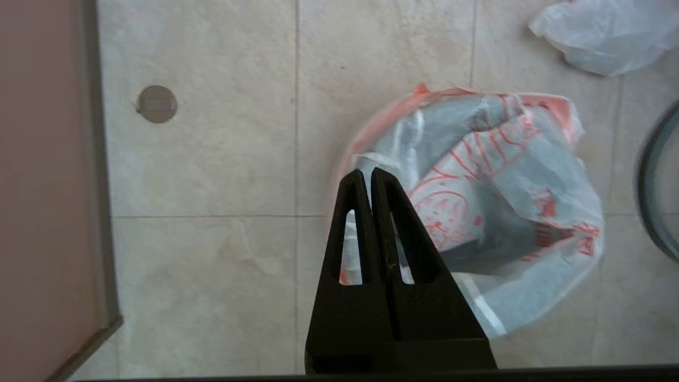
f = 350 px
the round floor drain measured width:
63 millimeters
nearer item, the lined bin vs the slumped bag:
The lined bin
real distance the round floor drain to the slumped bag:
741 millimeters
